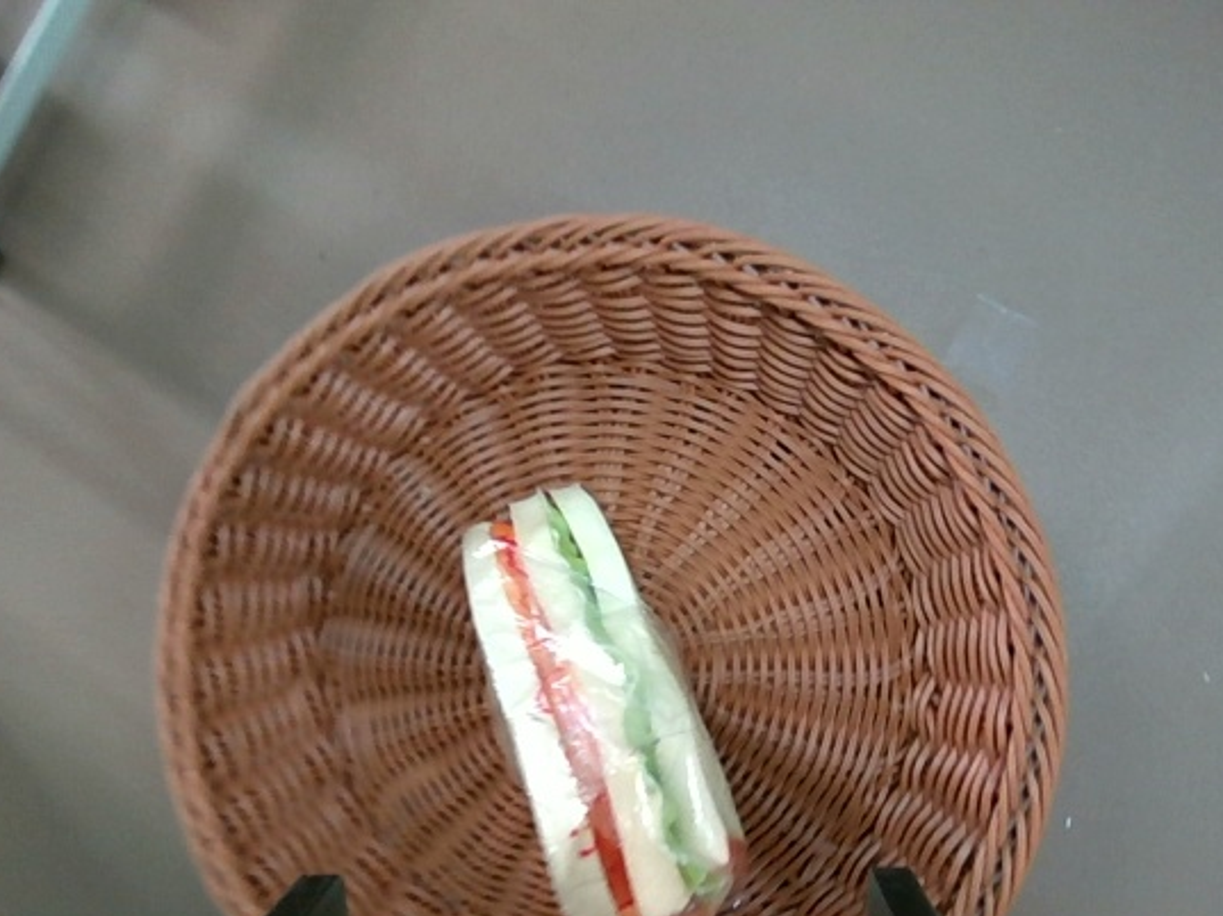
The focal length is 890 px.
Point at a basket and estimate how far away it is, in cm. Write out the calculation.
Pixel: (887, 525)
Edges: (158, 655), (1064, 655)
Size in the image = 1064 - 158 = 906 px
Physical size: about 29.1 cm
Distance = focal length * physical size / size in the image = 890 * 29.1 / 906 = 28.6 cm
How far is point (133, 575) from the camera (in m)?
0.350
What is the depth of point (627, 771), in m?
0.232
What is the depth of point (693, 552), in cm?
31.6
